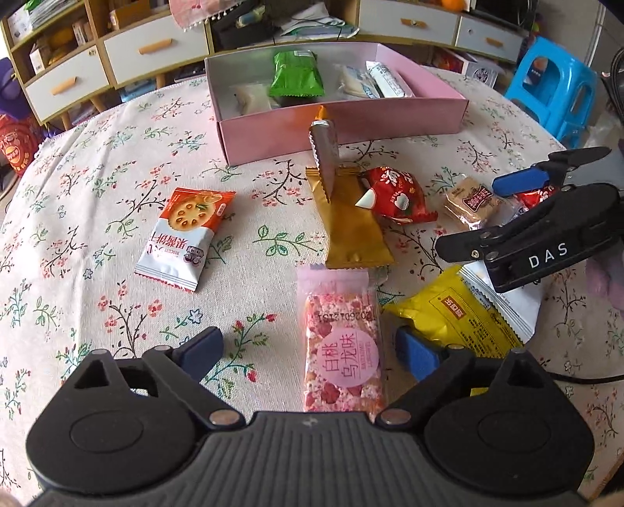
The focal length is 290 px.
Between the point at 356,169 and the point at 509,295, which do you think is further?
the point at 356,169

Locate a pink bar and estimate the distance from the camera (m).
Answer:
[341,351], 0.127 m

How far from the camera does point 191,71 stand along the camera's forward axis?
2.734 ft

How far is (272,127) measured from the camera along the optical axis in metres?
0.208

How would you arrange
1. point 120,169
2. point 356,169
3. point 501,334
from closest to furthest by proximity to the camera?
point 501,334, point 356,169, point 120,169

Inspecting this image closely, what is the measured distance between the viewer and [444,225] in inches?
7.85

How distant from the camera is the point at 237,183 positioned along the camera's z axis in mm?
216

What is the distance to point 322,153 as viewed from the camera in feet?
0.540

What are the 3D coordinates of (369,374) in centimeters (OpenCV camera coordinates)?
(2.7, 4.8, 12.0)

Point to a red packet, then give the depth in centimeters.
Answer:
(394, 194), 16.8 centimeters

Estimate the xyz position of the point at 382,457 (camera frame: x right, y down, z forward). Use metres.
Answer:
(0.014, 0.037, 0.046)

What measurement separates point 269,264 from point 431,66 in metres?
1.626

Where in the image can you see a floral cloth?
[97,194]

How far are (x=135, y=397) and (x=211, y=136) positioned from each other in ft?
0.848

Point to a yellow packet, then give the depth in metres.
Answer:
(448, 319), 0.138 metres

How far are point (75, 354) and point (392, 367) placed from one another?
0.658ft

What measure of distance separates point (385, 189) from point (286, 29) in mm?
1016

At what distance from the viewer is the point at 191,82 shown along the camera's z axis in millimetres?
338

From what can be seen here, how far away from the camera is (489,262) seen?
0.397ft

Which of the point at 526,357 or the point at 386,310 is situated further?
the point at 386,310

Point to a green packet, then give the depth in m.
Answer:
(296, 76), 0.253 m

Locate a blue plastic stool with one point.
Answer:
[553, 86]

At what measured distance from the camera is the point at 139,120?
286 millimetres
